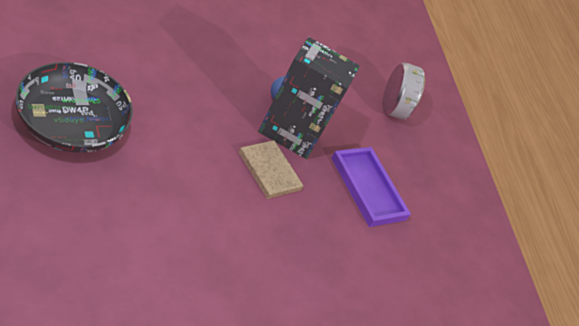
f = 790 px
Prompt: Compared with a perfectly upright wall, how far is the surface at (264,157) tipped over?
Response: Approx. 90°

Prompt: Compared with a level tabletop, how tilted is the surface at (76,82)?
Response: Approx. 44°

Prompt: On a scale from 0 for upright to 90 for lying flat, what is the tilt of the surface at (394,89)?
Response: Approx. 0°

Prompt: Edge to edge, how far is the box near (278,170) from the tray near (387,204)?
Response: Approx. 7.5 centimetres

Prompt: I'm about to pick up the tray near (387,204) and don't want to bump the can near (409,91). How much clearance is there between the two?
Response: Approx. 8.0 centimetres

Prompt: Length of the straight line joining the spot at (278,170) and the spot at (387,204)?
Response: Approx. 16.5 centimetres

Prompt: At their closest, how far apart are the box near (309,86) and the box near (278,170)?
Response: Approx. 0.8 centimetres

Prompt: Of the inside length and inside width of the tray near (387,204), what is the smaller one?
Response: Approx. 5.3 centimetres

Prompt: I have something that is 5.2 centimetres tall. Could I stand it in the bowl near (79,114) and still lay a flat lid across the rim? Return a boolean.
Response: False

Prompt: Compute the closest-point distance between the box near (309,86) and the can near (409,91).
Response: Approx. 12.4 centimetres

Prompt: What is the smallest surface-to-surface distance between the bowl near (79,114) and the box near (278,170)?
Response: Approx. 15.4 centimetres

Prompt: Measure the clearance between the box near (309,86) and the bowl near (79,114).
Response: Approx. 18.7 centimetres

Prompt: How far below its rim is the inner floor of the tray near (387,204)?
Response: Approx. 0.9 centimetres

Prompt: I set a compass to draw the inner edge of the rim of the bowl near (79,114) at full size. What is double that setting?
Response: Approx. 13.7 centimetres

